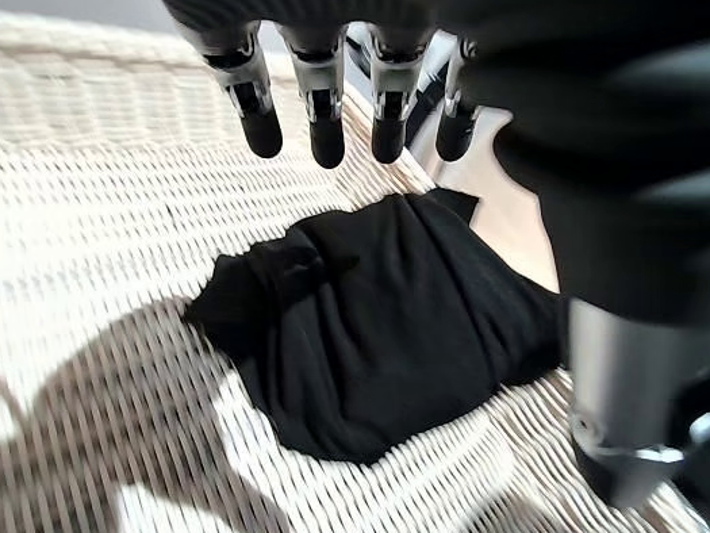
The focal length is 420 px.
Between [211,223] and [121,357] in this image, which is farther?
[211,223]

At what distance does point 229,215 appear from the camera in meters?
0.319

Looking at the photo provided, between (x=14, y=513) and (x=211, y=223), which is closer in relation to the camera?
(x=14, y=513)

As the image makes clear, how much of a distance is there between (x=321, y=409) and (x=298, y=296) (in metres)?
0.070

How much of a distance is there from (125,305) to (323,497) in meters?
0.156

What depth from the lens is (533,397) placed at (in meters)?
0.303

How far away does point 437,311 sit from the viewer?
276mm

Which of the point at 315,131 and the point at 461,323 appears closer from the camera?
the point at 315,131

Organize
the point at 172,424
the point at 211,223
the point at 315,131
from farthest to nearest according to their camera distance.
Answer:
the point at 211,223, the point at 172,424, the point at 315,131

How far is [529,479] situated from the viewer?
0.948 ft

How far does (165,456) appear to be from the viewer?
0.205m

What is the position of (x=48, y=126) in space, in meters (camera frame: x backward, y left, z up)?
(-0.274, 0.203, 0.093)

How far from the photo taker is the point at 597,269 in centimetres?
6.5

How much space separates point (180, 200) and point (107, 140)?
0.226ft

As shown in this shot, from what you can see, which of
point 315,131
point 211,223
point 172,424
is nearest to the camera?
point 315,131

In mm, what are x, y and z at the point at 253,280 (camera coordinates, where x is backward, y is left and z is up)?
(-267, 65, -9)

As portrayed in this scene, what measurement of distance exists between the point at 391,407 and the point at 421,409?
0.019 metres

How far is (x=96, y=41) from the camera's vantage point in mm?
262

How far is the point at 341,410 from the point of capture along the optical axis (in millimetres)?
243

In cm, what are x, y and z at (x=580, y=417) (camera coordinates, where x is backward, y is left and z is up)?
(-8.8, -4.6, -3.1)

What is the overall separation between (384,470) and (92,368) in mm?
172

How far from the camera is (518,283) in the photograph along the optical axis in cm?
29.2

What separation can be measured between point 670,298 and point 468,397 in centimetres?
21.5
